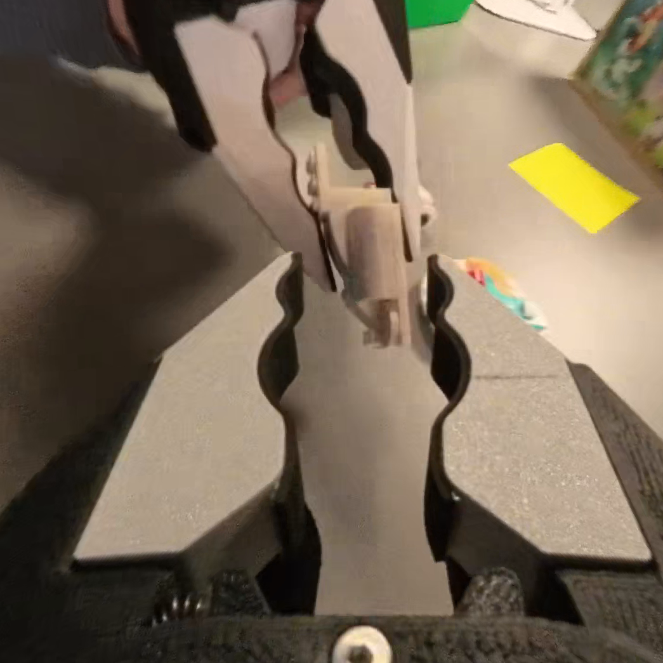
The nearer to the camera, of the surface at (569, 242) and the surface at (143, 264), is the surface at (143, 264).
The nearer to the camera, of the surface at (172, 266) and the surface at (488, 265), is the surface at (172, 266).
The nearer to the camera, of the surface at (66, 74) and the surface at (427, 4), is the surface at (66, 74).
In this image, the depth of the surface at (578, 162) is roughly 39 centimetres.
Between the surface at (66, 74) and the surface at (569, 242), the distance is 32 centimetres.
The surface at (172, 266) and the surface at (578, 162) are 33 centimetres apart.
